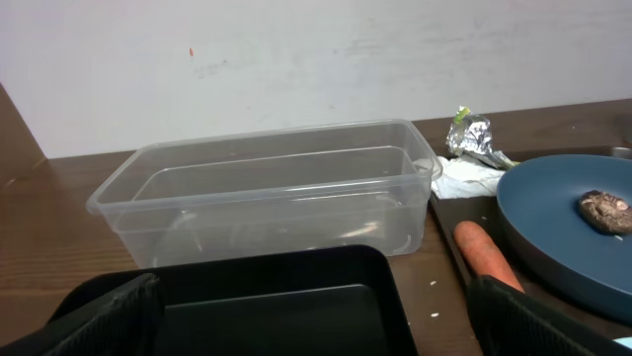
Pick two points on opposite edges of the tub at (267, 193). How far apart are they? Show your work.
True size ~ 30.0 cm
Opposite edges: (87, 202), (430, 186)
Size in pixels = sqrt((430 - 87)**2 + (202 - 186)**2) = 343 px
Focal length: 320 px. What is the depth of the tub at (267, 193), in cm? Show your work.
Depth = focal length * true size / size in pixels = 320 * 30.0 / 343 = 28.0 cm
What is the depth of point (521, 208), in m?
0.335
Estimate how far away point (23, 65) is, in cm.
54.7
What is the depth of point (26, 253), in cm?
38.8
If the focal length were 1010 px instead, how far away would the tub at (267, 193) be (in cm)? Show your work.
Depth = focal length * true size / size in pixels = 1010 * 30.0 / 343 = 88.3 cm
